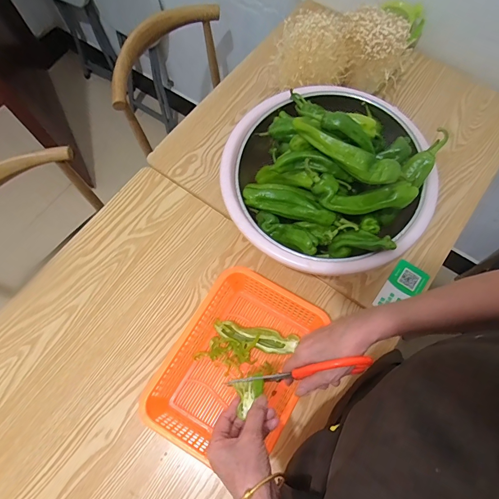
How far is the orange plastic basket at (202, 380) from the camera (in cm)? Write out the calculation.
Edge pixels: (283, 288), (190, 455)
True span ≈ 31.1 cm
Apparent span = √((283 − 190)² + (455 − 288)²) = 191 px
Focal length ≈ 340 px
Depth = focal length × true span / apparent span = 340 × 31.1 / 191 = 55.4 cm
